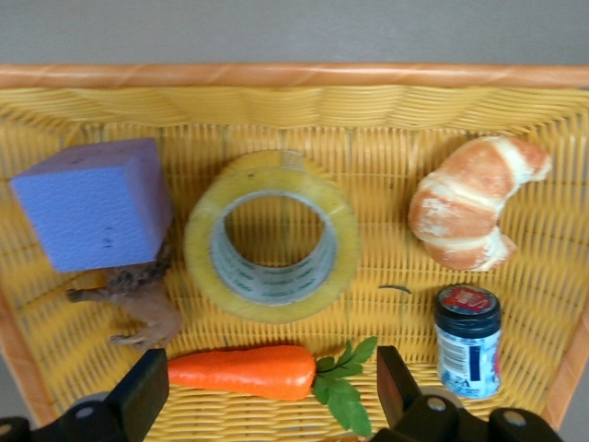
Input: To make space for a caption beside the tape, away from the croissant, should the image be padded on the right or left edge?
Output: left
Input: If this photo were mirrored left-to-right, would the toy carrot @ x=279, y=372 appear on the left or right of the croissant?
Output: right
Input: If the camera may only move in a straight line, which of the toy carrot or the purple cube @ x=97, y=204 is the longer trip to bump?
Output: the toy carrot
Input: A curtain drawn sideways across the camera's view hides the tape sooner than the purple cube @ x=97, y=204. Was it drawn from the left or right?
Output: right
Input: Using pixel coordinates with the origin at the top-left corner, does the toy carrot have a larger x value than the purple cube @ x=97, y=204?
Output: yes
